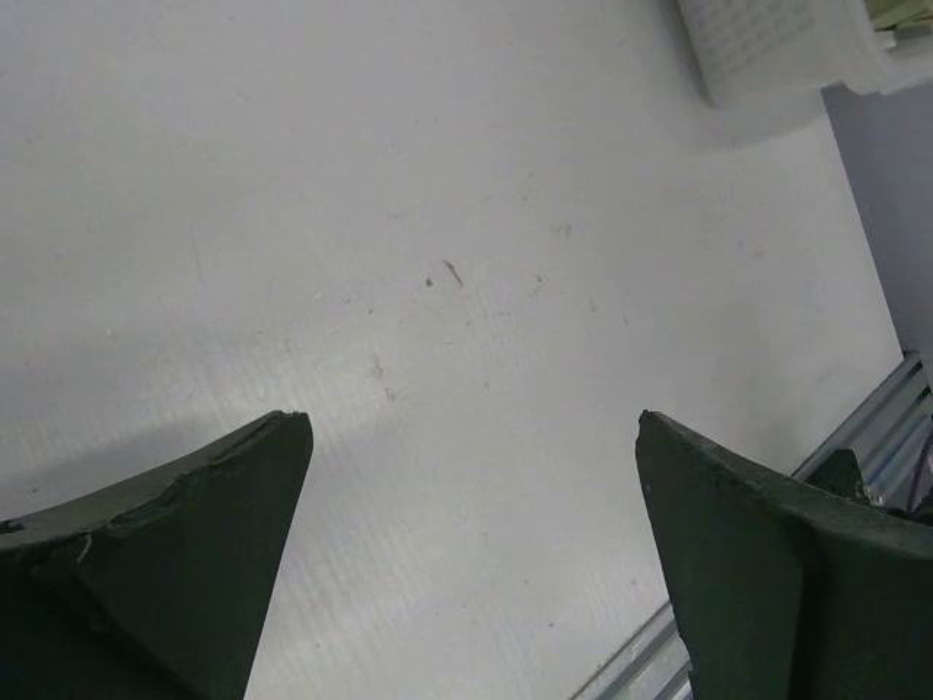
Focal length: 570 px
### How far must I push the gripper forward so the fingertips line up with the large container at 755,47?
The gripper's remaining advance to be level with the large container at 755,47 is 32.0cm.

### How far sideways must you move the gripper to be aligned with the large container at 755,47?
Compared with the fingertips, the large container at 755,47 sits off to the side by 18.8cm to the right.

